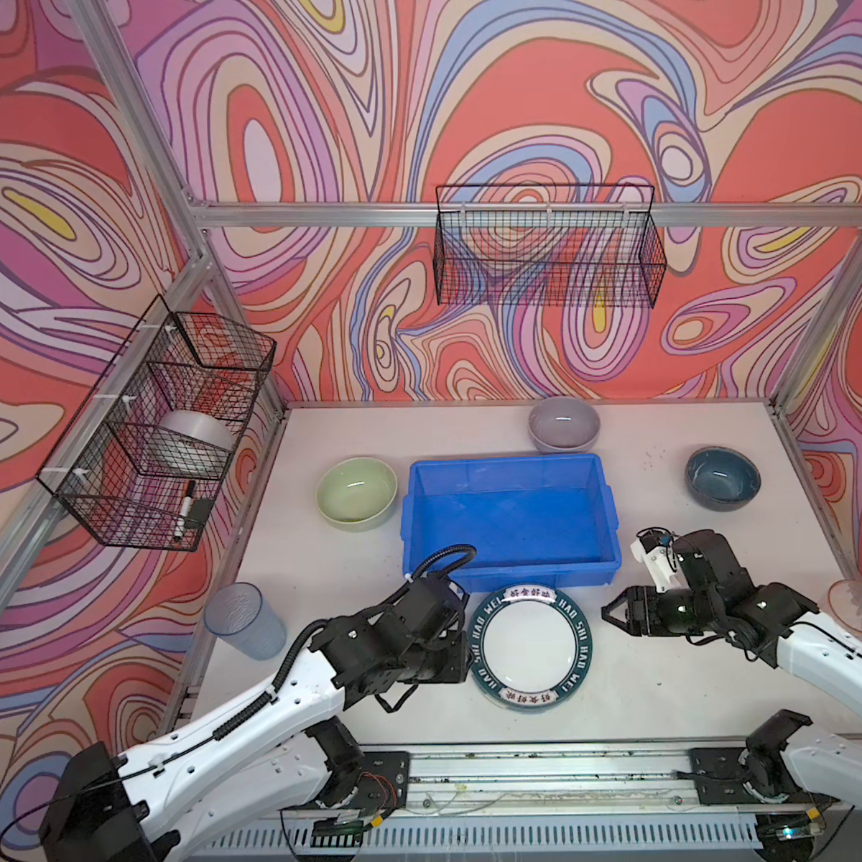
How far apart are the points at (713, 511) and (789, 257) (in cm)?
51.5
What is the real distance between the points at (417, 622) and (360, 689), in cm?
8.8
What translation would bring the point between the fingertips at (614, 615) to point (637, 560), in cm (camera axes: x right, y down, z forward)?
2.7, -9.0, -3.2
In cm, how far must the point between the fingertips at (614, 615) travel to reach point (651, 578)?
10.8
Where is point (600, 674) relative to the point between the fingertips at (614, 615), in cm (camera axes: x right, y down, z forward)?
-1.4, 10.8, 3.9
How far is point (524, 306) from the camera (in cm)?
111.3
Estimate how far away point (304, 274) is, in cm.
102.4
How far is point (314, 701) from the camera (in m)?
0.500
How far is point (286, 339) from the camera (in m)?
1.140
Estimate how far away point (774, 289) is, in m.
1.072
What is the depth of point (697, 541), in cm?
65.8
